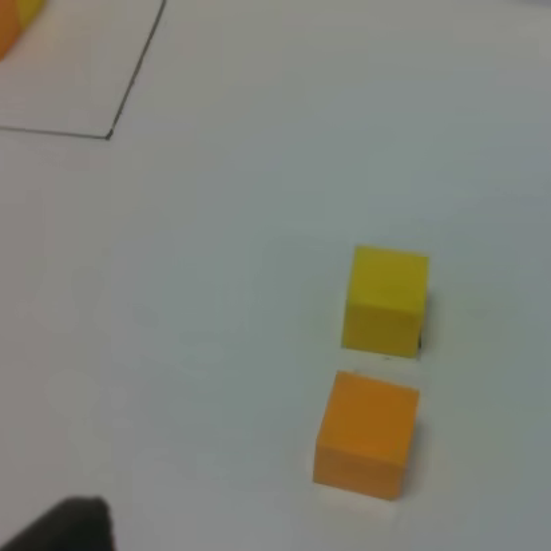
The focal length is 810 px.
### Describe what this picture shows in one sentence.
A yellow block and an orange block sit near each other on a pale surface, with thin dark lines and part of more orange and yellow at the upper left and a blurry dark shape at the lower left.

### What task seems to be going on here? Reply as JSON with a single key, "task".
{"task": "picking up and arranging colored blocks on a table"}

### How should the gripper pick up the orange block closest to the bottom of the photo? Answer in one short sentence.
Grip it gently by two opposite sides without bumping the block next to it.

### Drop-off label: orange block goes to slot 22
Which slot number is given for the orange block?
Slot 22

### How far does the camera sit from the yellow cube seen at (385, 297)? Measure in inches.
16.2

